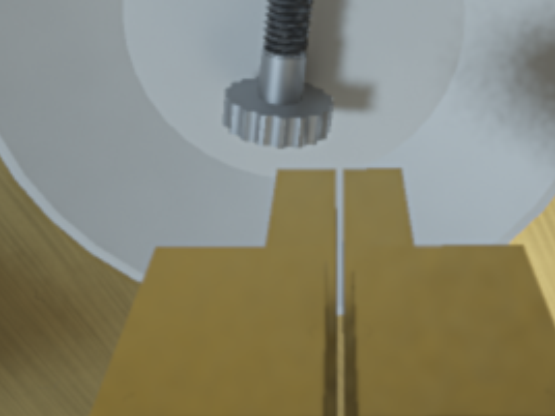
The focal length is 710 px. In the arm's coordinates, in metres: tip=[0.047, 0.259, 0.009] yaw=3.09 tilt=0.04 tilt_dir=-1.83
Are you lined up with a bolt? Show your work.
Bolt: pixel (280, 77)
Spot straight below the gripper: (336, 41)
Gap right in the image: about -0.014 m
Gap up in the image: about -0.004 m
Image right, in the arm's axes = (cos(yaw), sin(yaw)) = (cos(3.09), sin(3.09)) = (-0.999, 0.052)
Image up, in the arm's axes = (-sin(yaw), cos(yaw)) = (-0.052, -0.999)
Move = gap right * image right + gap up * image up = -0.014 * (-0.999, 0.052) + (-0.004) * (-0.052, -0.999) = (0.014, 0.003) m
New position = tip + move = (0.047, 0.259) + (0.014, 0.003) = (0.061, 0.262) m
Length of the move = sqrt(0.014^2 + 0.003^2) = 0.014 m
Lined up (within 0.02 m)? 0.014 < 0.02, so yes
